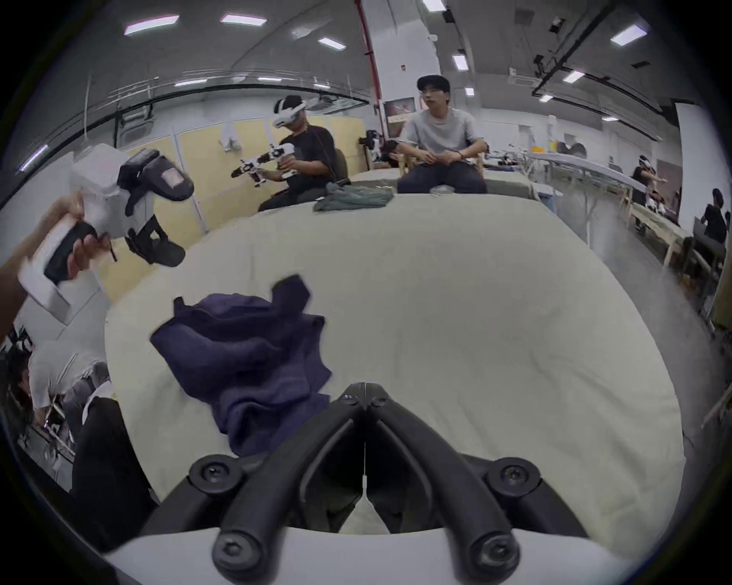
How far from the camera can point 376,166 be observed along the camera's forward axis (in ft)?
9.776

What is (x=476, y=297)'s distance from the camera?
30.0cm

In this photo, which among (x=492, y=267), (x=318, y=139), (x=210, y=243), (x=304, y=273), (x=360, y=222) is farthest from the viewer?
(x=318, y=139)

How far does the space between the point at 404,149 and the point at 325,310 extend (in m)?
1.351

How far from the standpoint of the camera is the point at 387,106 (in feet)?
9.107

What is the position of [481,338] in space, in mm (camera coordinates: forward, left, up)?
(242, -143, -56)

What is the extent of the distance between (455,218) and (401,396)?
0.544m

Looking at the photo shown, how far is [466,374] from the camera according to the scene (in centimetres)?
21.0

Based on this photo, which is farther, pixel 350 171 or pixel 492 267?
pixel 350 171

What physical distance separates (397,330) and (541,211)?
75.7 centimetres

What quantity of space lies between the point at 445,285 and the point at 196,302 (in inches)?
22.22

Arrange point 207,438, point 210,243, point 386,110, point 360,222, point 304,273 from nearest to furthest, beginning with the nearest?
point 207,438, point 304,273, point 360,222, point 210,243, point 386,110

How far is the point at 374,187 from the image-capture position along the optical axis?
1.807 m

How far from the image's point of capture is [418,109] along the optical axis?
8.660 feet

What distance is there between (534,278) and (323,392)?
38.2 cm

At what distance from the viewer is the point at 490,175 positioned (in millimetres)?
1471

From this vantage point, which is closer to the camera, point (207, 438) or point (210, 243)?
point (207, 438)

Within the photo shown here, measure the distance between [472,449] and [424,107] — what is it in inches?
170.49

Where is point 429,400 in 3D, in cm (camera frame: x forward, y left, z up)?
(19.6, -6.3, -10.8)

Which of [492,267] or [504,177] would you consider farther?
[504,177]

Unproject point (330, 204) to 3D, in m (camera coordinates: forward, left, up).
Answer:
(0.871, 0.152, 0.381)

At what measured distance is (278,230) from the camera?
77.0 centimetres

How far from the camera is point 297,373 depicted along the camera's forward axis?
0.773 ft
